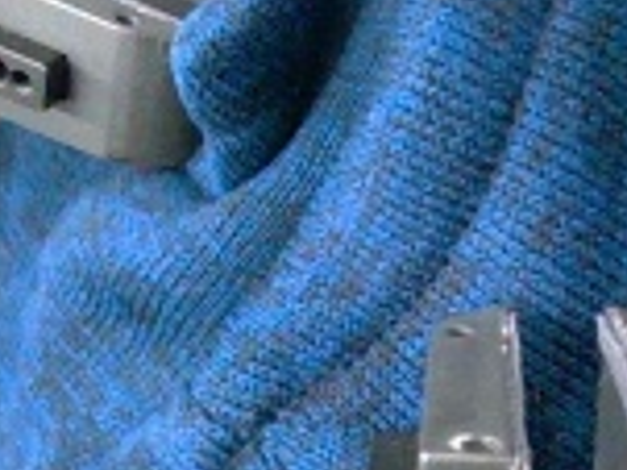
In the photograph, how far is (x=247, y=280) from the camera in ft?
0.44

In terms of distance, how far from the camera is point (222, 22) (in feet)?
0.44

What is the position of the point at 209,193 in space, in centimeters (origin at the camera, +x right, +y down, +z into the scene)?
(-1.7, -0.7, 15.9)

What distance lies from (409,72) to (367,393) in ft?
0.14

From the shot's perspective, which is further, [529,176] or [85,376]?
[85,376]

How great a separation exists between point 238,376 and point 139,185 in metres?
0.05

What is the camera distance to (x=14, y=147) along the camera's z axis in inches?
7.93

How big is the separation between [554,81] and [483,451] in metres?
0.06

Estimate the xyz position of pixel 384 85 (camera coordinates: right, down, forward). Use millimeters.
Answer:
(10, -19, 118)

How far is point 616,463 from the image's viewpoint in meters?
0.08

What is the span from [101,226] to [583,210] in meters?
0.08

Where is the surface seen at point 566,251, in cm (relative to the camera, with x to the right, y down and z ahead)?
(3.1, 0.2, 10.8)

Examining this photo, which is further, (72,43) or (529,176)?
(72,43)

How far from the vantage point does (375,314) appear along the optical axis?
4.69 inches

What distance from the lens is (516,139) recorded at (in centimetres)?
11.2

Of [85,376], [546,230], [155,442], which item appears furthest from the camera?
[85,376]

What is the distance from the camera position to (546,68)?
110 millimetres

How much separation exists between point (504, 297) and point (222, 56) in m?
0.05

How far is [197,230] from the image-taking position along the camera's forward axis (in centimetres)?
13.5

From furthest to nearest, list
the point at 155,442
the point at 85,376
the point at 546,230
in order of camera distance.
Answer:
the point at 85,376 > the point at 155,442 > the point at 546,230

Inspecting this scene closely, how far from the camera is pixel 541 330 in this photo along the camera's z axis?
108mm

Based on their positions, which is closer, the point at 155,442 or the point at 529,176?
the point at 529,176

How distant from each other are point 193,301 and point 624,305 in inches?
2.54
